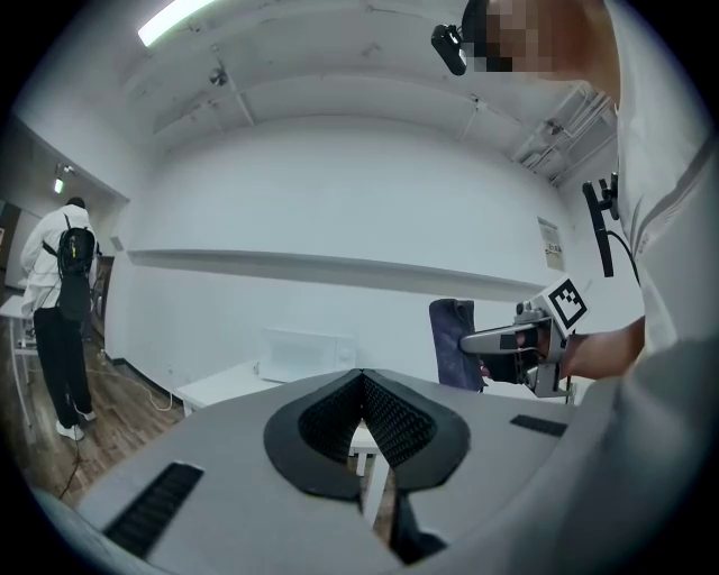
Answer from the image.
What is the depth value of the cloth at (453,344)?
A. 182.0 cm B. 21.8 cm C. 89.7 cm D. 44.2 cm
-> B
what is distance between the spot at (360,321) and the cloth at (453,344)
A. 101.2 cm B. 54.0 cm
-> A
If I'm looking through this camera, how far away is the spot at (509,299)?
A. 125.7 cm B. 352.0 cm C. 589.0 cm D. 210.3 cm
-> A
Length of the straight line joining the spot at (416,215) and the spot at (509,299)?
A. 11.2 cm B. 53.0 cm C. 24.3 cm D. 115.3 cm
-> D
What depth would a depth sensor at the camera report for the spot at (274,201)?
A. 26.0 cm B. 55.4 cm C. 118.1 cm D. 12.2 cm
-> C
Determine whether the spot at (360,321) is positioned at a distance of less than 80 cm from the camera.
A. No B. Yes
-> A
